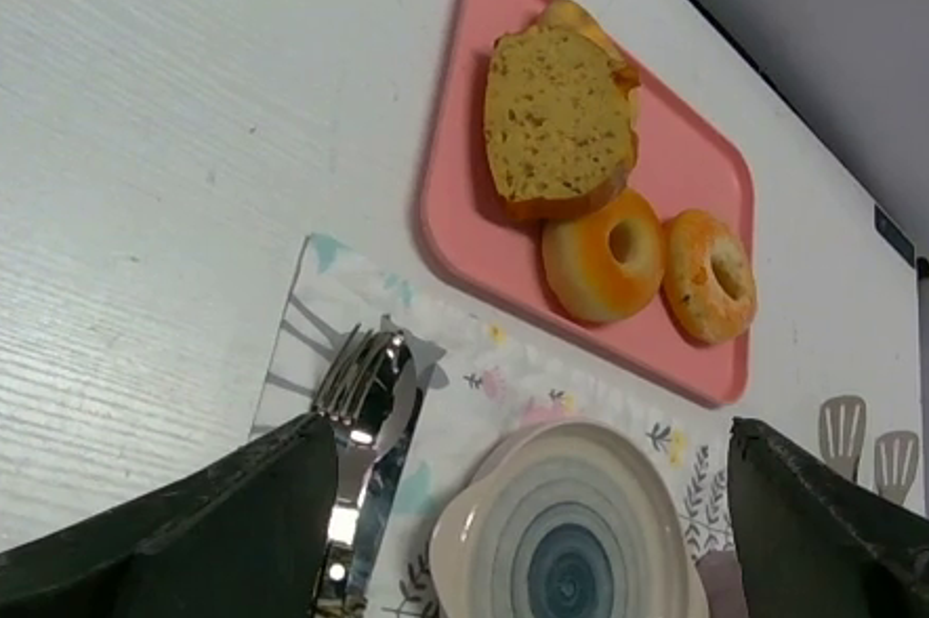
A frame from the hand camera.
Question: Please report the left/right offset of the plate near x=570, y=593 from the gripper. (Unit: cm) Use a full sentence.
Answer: The side-to-side move that centers the gripper on the plate near x=570, y=593 is 1.2 centimetres to the right.

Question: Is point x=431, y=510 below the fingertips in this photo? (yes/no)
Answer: Yes.

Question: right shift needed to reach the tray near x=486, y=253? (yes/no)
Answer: No

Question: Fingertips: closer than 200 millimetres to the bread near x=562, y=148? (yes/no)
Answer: No

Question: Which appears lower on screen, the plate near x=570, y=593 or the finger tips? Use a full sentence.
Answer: The plate near x=570, y=593 is lower in the image.

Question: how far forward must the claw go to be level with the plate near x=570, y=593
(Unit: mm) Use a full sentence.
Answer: The fingertips would draw even with the plate near x=570, y=593 after a forward move of 102 millimetres.

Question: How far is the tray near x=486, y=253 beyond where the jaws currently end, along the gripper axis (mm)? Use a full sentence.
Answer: Looking down the gripper's axis, the fingertips are behind the tray near x=486, y=253 by 253 millimetres.

